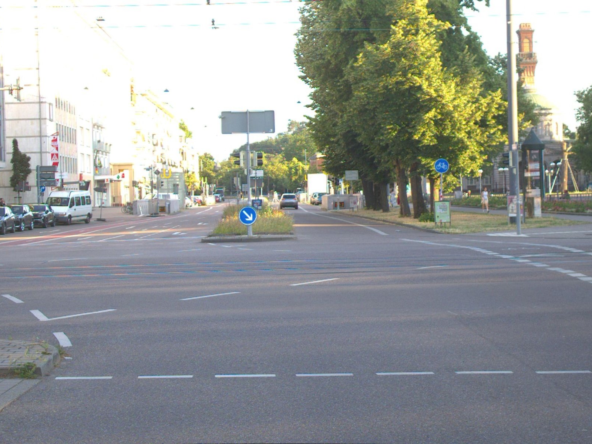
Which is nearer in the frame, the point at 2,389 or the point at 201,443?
the point at 201,443

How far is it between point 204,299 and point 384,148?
191ft

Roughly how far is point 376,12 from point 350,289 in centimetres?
4948

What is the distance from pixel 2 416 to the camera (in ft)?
29.7

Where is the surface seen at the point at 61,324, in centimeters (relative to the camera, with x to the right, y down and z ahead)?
(-290, 127, 1569)

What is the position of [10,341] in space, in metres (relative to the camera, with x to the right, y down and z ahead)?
(-2.94, 1.22, 12.99)

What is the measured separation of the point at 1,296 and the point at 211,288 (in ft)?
11.1

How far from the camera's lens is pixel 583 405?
9551 millimetres

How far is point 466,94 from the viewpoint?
59.4 m

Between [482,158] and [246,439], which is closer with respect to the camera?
[246,439]

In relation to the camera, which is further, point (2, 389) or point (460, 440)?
point (2, 389)

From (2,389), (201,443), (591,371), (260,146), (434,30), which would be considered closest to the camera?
(201,443)

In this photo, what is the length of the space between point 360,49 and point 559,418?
2465 inches

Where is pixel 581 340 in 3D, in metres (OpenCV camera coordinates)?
(3.08, 1.27, 13.70)

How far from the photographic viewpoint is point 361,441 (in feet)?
26.9

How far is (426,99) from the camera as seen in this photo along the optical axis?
6099 centimetres

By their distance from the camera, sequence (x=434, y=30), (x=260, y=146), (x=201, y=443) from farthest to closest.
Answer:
(x=434, y=30), (x=260, y=146), (x=201, y=443)

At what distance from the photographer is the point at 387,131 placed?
247 feet

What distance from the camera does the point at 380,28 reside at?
69.5 metres

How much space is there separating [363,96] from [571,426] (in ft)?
219

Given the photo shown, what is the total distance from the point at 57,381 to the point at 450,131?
171 feet

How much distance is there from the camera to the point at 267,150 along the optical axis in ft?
155

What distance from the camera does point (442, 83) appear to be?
58.8 meters
